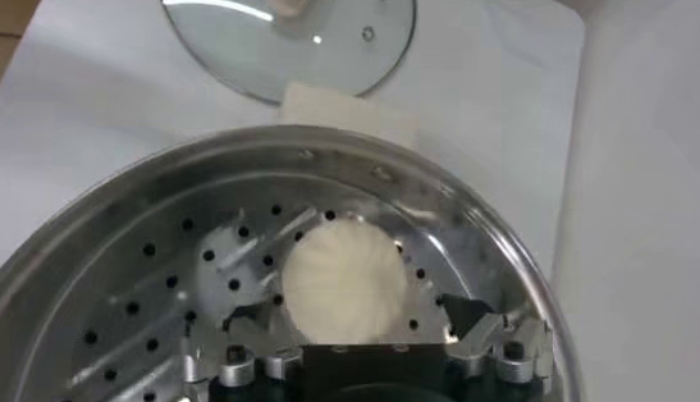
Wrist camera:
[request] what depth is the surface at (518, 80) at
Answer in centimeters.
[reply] Approx. 54.0 cm
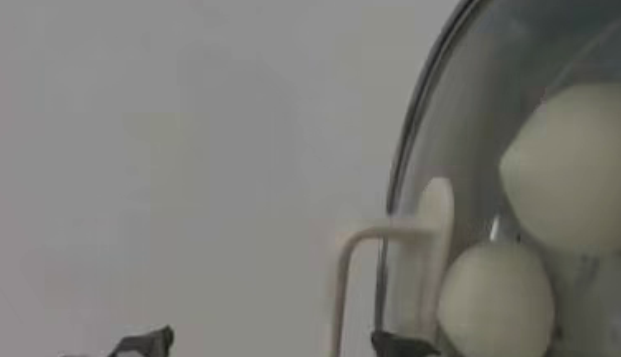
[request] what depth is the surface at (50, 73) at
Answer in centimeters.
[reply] Approx. 47.9 cm
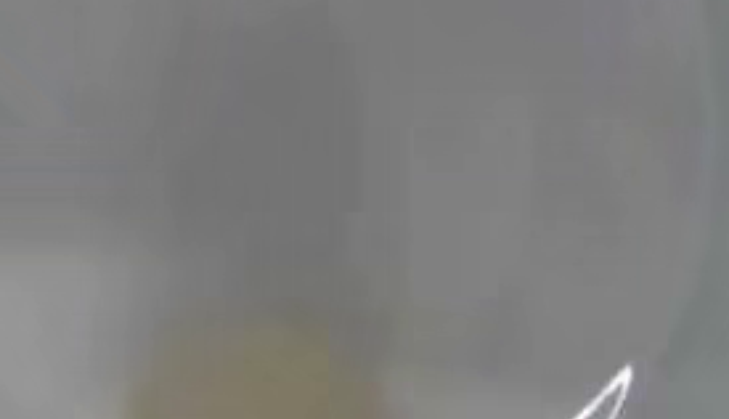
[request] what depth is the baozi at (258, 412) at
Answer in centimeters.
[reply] Approx. 26.8 cm
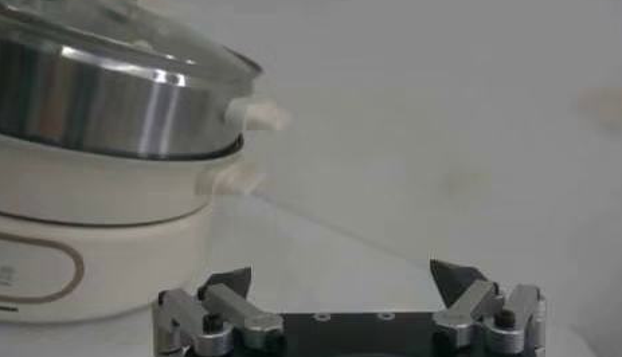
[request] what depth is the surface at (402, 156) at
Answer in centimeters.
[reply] Approx. 65.8 cm
